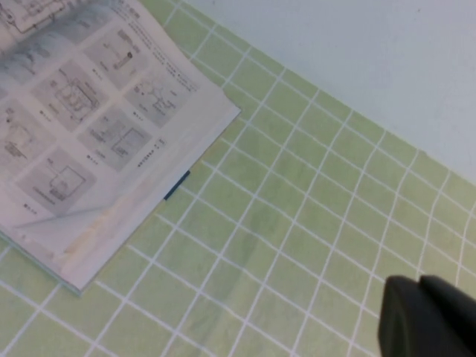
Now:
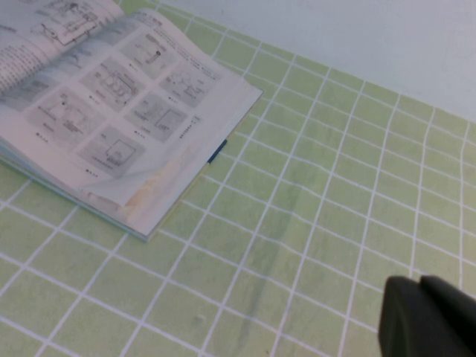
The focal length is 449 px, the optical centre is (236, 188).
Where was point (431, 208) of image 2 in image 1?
[387, 271]
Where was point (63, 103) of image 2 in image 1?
[8, 120]
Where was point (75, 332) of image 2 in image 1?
out of view
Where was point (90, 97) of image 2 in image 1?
[41, 112]
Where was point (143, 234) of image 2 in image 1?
[77, 288]
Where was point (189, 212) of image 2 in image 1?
[133, 261]
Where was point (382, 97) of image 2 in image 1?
[366, 131]
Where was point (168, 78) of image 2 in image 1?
[136, 88]
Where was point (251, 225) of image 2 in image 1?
[196, 281]
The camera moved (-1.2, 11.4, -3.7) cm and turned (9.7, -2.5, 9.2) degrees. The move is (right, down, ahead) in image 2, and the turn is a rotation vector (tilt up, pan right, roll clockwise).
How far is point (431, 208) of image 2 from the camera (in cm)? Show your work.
Match in image 1: (387, 271)
Lens distortion: small
Corrected for the turn = (387, 271) rotated by (-9.7, 2.5, -9.2) degrees = (435, 326)
Parallax in y = 326 − 208 = 118 px
Pixels from centre = 326 − 188 = 138 px
Depth = (focal length × move down − pixels from centre × move ahead) / parallax = (449 × 11.4 − 138 × (-3.7)) / 118 = (5118.6 − (-510.6)) / 118 = 5629.2 / 118 = 47.7 cm
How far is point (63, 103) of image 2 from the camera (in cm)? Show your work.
Match in image 1: (8, 120)
Lens distortion: small
Corrected for the turn = (8, 120) rotated by (-9.7, 2.5, -9.2) degrees = (31, 232)
Parallax in y = 232 − 103 = 129 px
Pixels from centre = 232 − 188 = 44 px
Depth = (focal length × move down − pixels from centre × move ahead) / parallax = (449 × 11.4 − 44 × (-3.7)) / 129 = (5118.6 − (-162.8)) / 129 = 5281.4 / 129 = 40.9 cm
